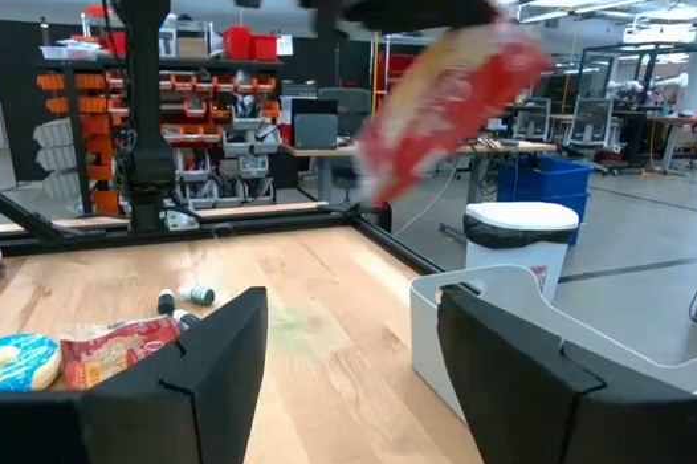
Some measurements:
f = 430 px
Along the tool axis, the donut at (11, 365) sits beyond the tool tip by 7.5 inches.
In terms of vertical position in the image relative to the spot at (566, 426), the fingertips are further up.
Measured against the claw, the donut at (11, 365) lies left.
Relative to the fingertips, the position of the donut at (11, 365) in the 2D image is lower.
